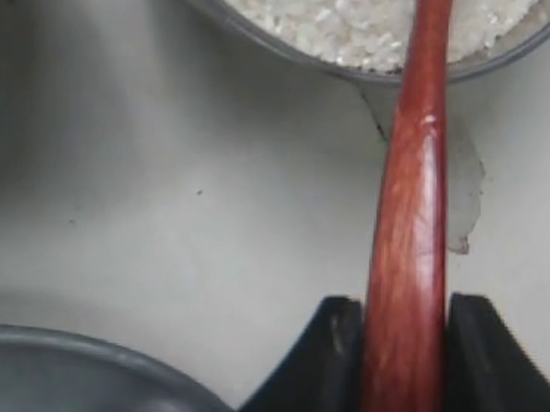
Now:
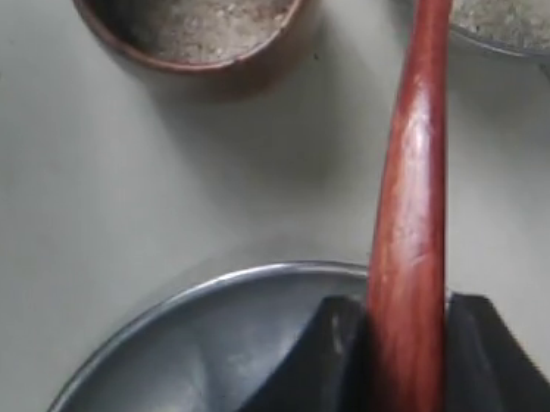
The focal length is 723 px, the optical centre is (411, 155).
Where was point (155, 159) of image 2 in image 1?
out of view
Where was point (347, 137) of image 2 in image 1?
[52, 127]
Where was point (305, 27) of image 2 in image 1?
out of view
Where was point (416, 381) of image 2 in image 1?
moved
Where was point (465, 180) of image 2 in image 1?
[226, 199]
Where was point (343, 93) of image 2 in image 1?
[51, 59]
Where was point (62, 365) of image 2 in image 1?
out of view
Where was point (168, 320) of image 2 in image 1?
out of view
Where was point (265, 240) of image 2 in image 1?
out of view
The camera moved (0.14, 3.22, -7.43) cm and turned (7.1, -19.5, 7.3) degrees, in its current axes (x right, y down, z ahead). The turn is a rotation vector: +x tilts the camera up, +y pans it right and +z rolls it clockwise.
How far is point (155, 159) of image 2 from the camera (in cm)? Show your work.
Match in image 1: out of view, so can't triangulate
Depth ~ 27.1 cm
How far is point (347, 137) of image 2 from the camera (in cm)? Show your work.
Match in image 1: (52, 127)
Lens distortion: small
Corrected for the turn = (52, 127) rotated by (-7.1, 19.5, -7.3) degrees = (327, 243)
Parallax in y = 243 - 137 = 106 px
Pixels from centre = 243 - 155 = 88 px
Depth = (focal length * move down - pixels from centre * move ahead) / parallax = (723 * 3.22 - 88 * (-7.43)) / 106 = (2328.06 - (-653.84)) / 106 = 2981.9 / 106 = 28.1 cm
